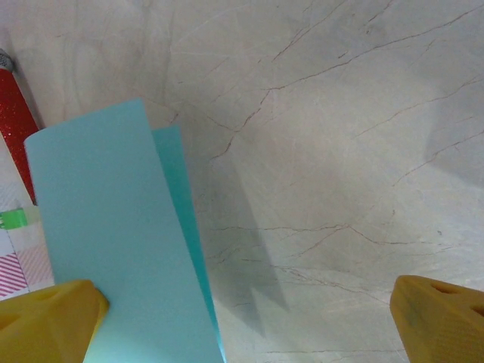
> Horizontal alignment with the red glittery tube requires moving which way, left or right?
Should be left.
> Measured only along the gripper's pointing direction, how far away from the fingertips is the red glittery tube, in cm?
Around 29 cm to go.
